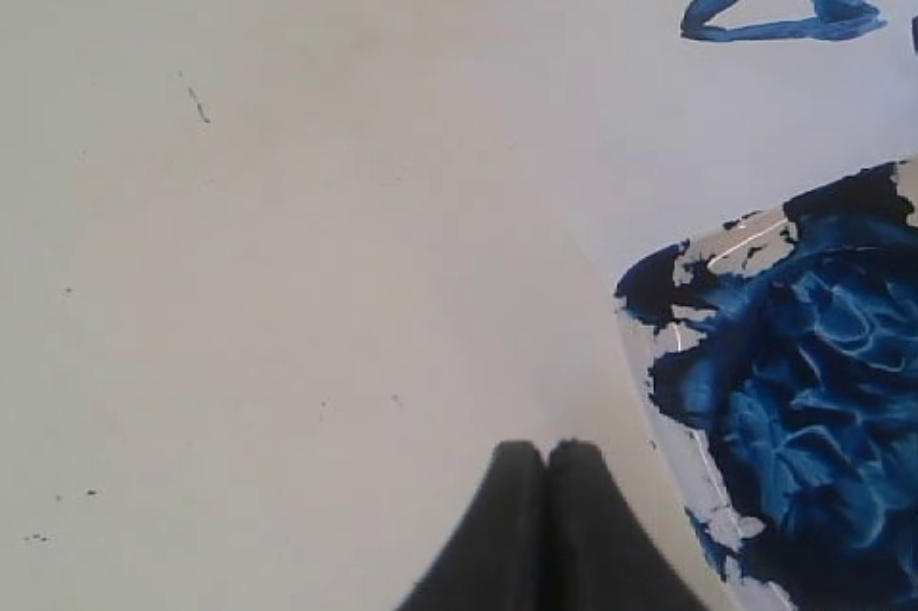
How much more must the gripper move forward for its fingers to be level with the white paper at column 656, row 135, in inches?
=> 14.3
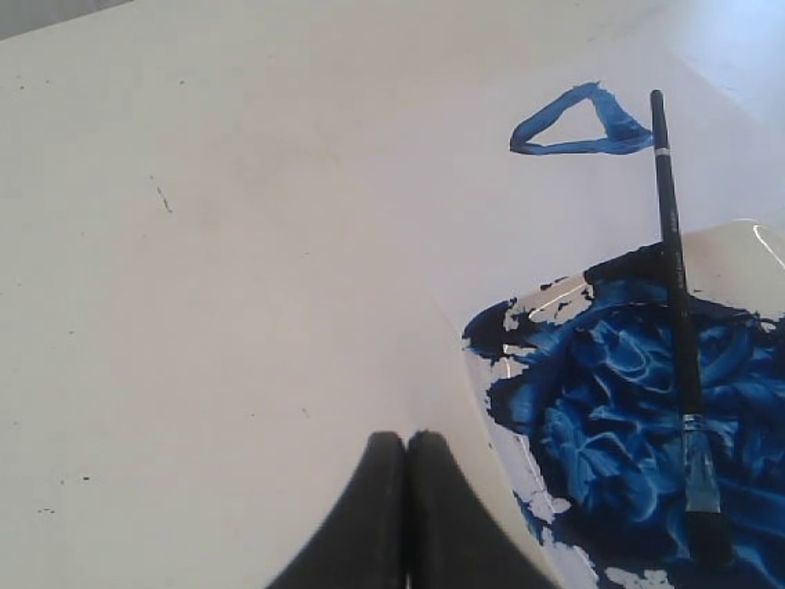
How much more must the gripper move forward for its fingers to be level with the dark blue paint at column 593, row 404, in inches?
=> 9.4
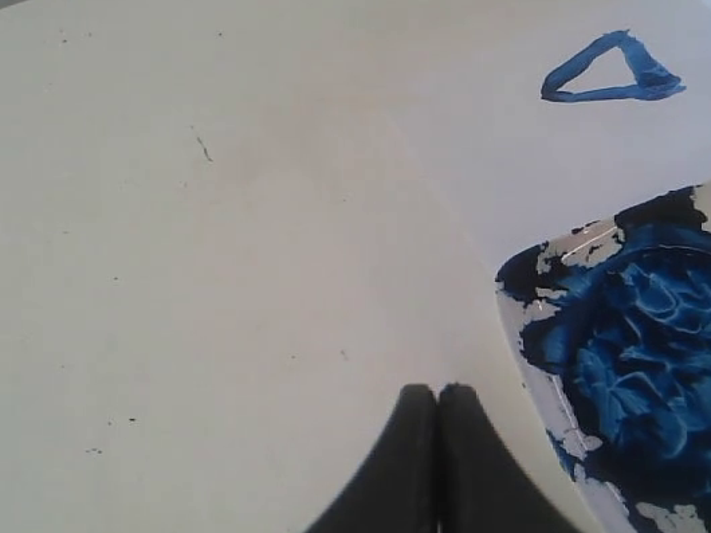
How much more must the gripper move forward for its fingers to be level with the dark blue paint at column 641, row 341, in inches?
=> 9.5
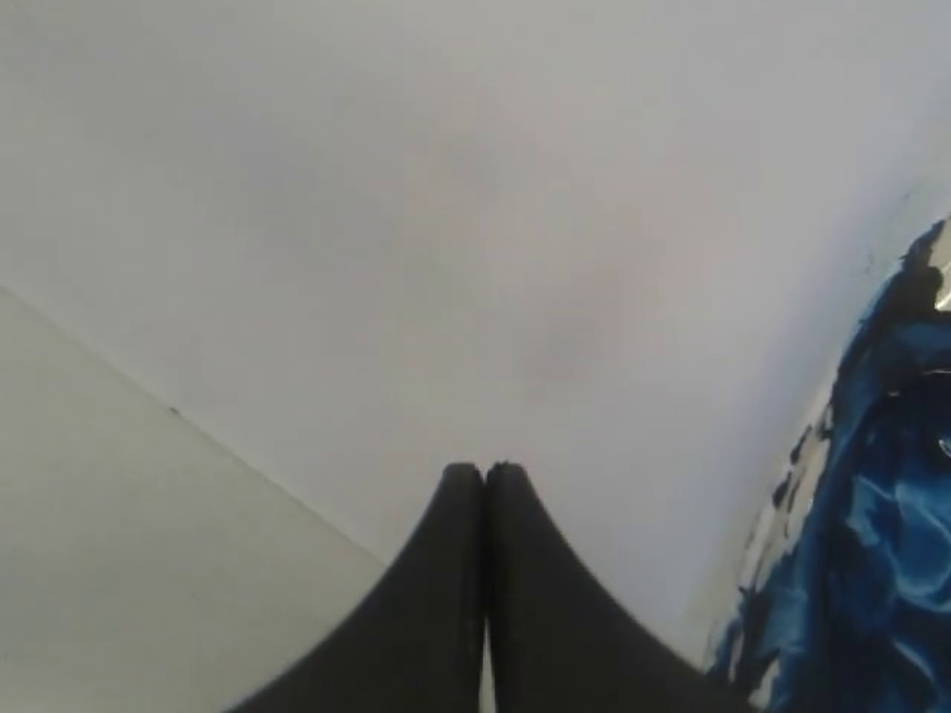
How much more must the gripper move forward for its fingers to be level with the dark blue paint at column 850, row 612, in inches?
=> 1.4
